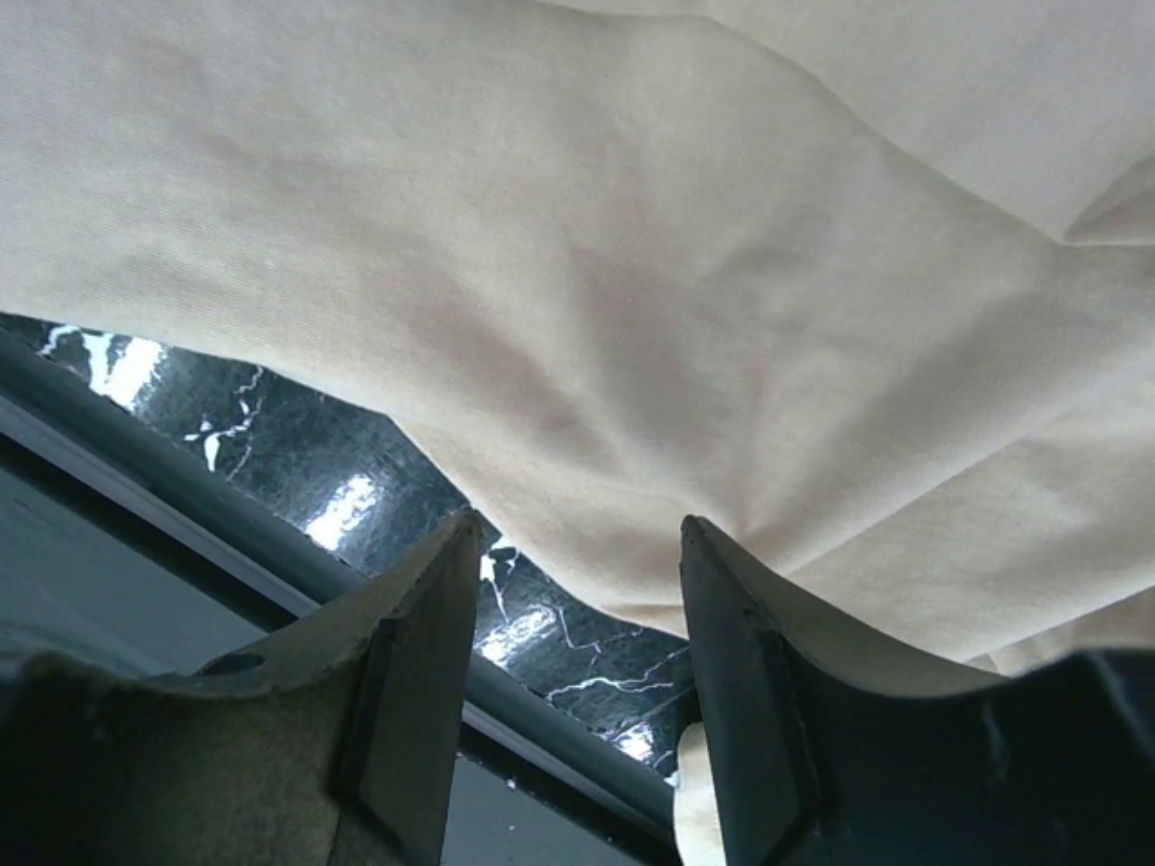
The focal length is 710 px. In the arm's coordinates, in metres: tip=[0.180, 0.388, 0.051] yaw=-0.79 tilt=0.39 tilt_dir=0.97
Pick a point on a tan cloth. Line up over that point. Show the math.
Tan cloth: at (791, 271)
Where the gripper would land: (590, 441)
Offset right in the image ≈ 0.045 m
Offset up in the image ≈ 0.045 m
Image right, in the arm's axes = (cos(yaw), sin(yaw)) = (cos(-0.79), sin(-0.79)) = (0.704, -0.710)
Image up, in the arm's axes = (-sin(yaw), cos(yaw)) = (0.710, 0.704)
Move = offset right × image right + offset up × image up = 0.045 × (0.704, -0.710) + 0.045 × (0.710, 0.704) = (0.064, 0.000) m
Target = tip + move = (0.180, 0.388) + (0.064, 0.000) = (0.244, 0.388) m
Distance to move = √(0.064² + 0.000²) = 0.064 m
Lined up already (within 0.02 m)? 0.064 ≥ 0.02, so no
